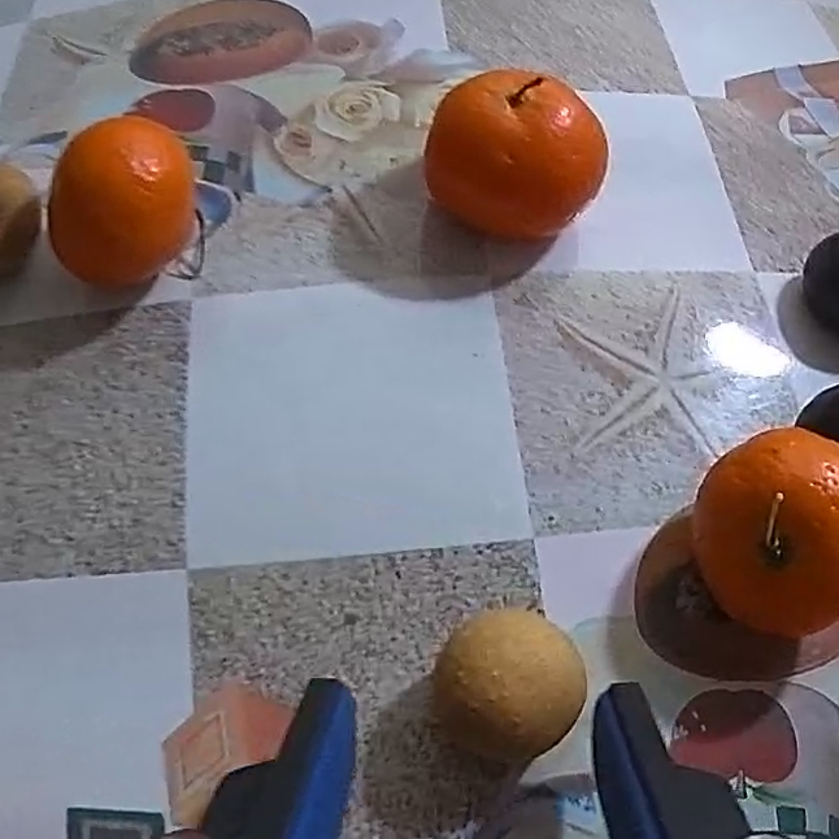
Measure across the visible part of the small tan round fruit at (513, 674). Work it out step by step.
True size ≈ 2.4 cm
Opposite edges: (475, 752), (542, 617)
Size in the image = √((542 − 475)² + (752 − 617)²) = 151 px
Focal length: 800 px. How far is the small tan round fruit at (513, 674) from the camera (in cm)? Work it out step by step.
Distance = focal length × true size / size in the image = 800 × 2.4 / 151 = 12.7 cm
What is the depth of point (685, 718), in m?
0.14
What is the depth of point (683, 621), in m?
0.15
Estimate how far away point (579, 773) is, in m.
0.14
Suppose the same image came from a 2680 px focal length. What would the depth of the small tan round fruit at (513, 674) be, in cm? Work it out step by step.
Distance = focal length × true size / size in the image = 2680 × 2.4 / 151 = 42.6 cm
